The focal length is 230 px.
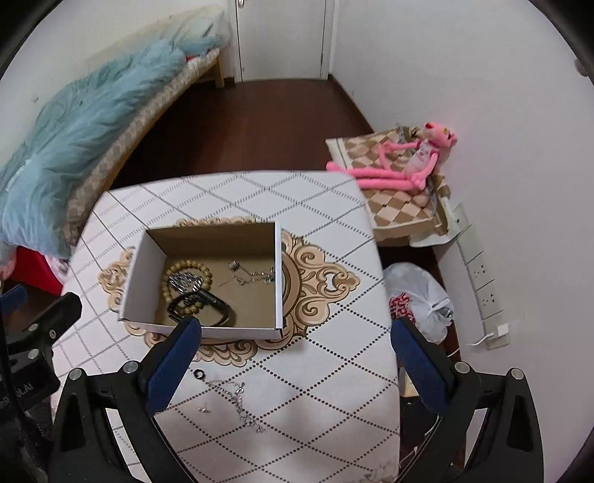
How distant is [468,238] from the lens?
536 millimetres

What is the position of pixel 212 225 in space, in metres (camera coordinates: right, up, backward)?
(-0.095, 0.031, -0.248)

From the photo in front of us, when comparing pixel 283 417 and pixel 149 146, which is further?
pixel 149 146

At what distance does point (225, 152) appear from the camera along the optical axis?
3.672ft

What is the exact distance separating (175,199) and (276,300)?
11.24 inches

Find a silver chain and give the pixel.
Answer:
[237,402]

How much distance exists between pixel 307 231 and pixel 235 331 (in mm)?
180

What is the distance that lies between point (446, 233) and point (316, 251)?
1.755 feet

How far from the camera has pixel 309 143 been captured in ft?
3.842

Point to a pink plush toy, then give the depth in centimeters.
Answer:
(401, 163), 74.2 centimeters

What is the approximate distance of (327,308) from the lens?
0.273m

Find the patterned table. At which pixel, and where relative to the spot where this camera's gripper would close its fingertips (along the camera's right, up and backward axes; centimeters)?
(334,371), offset (4.3, -9.9, -10.5)

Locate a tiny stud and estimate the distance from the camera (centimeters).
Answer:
(203,409), 20.4 centimeters

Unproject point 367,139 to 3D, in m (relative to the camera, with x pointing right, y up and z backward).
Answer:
(0.281, 0.441, -0.784)

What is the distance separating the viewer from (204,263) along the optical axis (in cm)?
29.6

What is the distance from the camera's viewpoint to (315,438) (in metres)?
0.192

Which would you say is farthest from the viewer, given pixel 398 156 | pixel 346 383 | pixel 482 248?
pixel 398 156

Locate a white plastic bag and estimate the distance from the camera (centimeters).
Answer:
(419, 297), 56.3 centimeters

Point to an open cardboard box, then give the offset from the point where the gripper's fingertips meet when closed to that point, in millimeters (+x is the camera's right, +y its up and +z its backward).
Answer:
(278, 268), offset (-17, 22, -91)

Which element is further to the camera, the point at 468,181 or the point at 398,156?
the point at 398,156

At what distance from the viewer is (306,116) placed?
1343 millimetres

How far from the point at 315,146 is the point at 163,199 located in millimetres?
995

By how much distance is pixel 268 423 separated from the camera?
0.201 m
